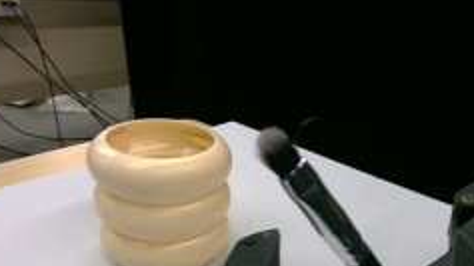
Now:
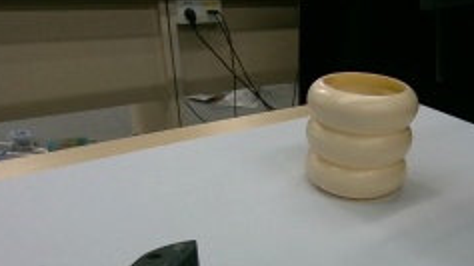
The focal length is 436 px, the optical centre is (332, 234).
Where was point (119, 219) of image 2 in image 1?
out of view
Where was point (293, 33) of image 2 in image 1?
[116, 31]
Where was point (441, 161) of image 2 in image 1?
[275, 204]
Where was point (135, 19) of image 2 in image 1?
out of view
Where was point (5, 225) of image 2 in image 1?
out of view
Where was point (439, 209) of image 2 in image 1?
out of view
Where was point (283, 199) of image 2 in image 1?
out of view
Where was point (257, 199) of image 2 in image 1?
out of view
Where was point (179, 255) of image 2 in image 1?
on the gripper
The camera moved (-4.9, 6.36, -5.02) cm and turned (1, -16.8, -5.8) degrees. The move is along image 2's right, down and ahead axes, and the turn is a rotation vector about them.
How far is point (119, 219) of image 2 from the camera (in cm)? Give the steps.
In image 1: out of view, so can't triangulate
Depth by eye ≈ 36.4 cm
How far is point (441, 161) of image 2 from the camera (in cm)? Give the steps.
In image 1: (275, 204)
Lens distortion: small
Corrected for the turn = (275, 204) rotated by (-1, 16.8, 5.8) degrees = (407, 212)
Parallax in y = 212 − 161 = 51 px
Pixels from centre = 212 − 234 = -22 px
Depth = (focal length × move down − pixels from centre × move ahead) / parallax = (436 × 6.36 − (-22) × (-5.02)) / 51 = (2772.96 − 110.44) / 51 = 2662.52 / 51 = 52.2 cm
